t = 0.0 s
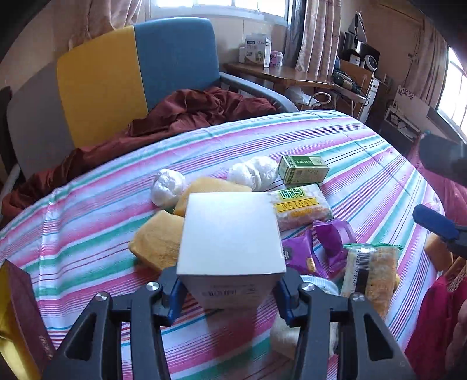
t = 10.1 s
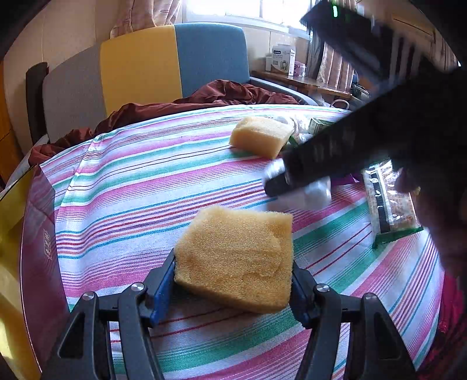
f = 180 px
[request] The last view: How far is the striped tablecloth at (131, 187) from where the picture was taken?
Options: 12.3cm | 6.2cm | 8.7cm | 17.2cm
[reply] 17.2cm
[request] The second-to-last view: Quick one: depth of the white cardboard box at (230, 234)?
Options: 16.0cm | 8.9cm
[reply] 8.9cm
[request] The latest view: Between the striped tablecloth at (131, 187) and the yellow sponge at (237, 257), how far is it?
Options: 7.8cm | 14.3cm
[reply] 14.3cm
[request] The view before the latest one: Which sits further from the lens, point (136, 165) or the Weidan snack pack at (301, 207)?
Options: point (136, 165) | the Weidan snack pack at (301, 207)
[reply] point (136, 165)
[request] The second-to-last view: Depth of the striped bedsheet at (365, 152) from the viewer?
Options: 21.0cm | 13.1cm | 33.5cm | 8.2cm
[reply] 33.5cm
